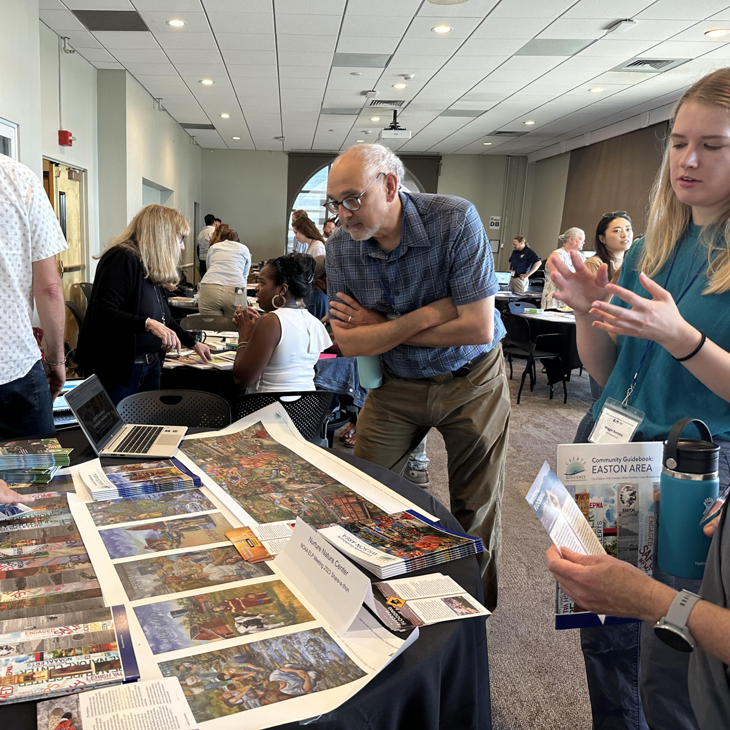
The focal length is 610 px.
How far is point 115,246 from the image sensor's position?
3029mm

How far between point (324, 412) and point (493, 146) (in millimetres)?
12650

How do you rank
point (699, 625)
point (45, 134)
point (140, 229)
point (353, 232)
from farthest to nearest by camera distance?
point (45, 134) > point (140, 229) > point (353, 232) > point (699, 625)

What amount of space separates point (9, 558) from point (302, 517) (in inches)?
21.2

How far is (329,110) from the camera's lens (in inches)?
398

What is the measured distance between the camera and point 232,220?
51.0 feet

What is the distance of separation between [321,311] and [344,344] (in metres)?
2.82

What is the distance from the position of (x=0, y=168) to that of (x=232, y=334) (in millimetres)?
2215

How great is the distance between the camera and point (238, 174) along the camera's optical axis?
50.2 feet

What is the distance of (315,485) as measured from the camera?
149 cm

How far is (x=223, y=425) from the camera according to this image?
2.26 meters

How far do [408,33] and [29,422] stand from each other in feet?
18.2

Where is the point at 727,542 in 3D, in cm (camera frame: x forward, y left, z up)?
(83, -49, -24)

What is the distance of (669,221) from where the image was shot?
1331mm

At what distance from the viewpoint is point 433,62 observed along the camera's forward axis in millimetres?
7152

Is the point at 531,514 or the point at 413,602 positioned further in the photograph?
the point at 531,514

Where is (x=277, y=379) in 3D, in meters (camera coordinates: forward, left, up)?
(2.91, 0.41, -0.07)

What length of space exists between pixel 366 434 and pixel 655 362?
107cm

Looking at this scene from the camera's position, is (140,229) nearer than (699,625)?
No

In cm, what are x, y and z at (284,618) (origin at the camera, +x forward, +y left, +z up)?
(94, 12, -39)

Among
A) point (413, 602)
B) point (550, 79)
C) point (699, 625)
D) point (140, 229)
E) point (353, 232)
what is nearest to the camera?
point (699, 625)

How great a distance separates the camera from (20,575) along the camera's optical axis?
102cm

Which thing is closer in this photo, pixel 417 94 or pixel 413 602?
pixel 413 602
